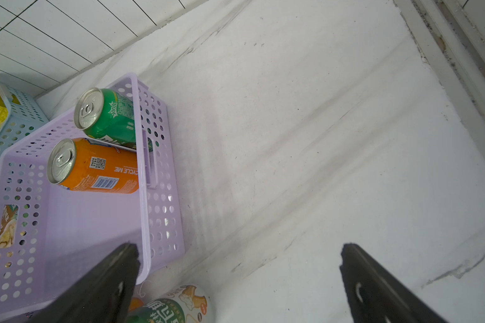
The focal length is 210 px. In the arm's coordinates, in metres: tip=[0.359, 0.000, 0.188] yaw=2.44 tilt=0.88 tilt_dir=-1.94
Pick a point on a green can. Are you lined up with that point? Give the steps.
Green can: at (104, 113)
Spot straight below the gripper: (295, 232)
Offset right in the image: about -0.210 m
Offset up in the image: about 0.129 m
Image right, in the arm's axes = (cos(yaw), sin(yaw)) = (cos(2.44), sin(2.44)) = (-0.764, 0.645)
Image up, in the arm's axes = (-sin(yaw), cos(yaw)) = (-0.645, -0.764)
Move = offset right * image right + offset up * image up = -0.210 * (-0.764, 0.645) + 0.129 * (-0.645, -0.764) = (0.077, -0.234) m
Goal = tip + move = (0.359, 0.000) + (0.077, -0.234) = (0.436, -0.234) m
Distance to move = sqrt(0.077^2 + (-0.234)^2) = 0.246 m
Lined up (within 0.02 m)? 0.246 >= 0.02, so no
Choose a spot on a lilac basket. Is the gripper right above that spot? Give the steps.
Lilac basket: at (72, 225)
Spot straight below the gripper: (295, 232)
Offset right in the image: about -0.403 m
Offset up in the image: about 0.000 m
Image right, in the arm's axes = (cos(yaw), sin(yaw)) = (cos(2.44), sin(2.44)) = (-0.764, 0.645)
Image up, in the arm's axes = (-sin(yaw), cos(yaw)) = (-0.645, -0.764)
Move = offset right * image right + offset up * image up = -0.403 * (-0.764, 0.645) + 0.000 * (-0.645, -0.764) = (0.308, -0.260) m
Goal = tip + move = (0.359, 0.000) + (0.308, -0.260) = (0.667, -0.260) m
Distance to move = sqrt(0.308^2 + (-0.260)^2) = 0.403 m
Lined up (within 0.02 m)? 0.403 >= 0.02, so no
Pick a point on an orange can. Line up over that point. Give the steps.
Orange can: at (89, 165)
Spot straight below the gripper: (295, 232)
Offset right in the image: about -0.239 m
Offset up in the image: about 0.073 m
Image right, in the arm's axes = (cos(yaw), sin(yaw)) = (cos(2.44), sin(2.44)) = (-0.764, 0.645)
Image up, in the arm's axes = (-sin(yaw), cos(yaw)) = (-0.645, -0.764)
Move = offset right * image right + offset up * image up = -0.239 * (-0.764, 0.645) + 0.073 * (-0.645, -0.764) = (0.136, -0.210) m
Goal = tip + move = (0.359, 0.000) + (0.136, -0.210) = (0.495, -0.210) m
Distance to move = sqrt(0.136^2 + (-0.210)^2) = 0.250 m
Lined up before moving (within 0.02 m)? 0.250 >= 0.02, so no
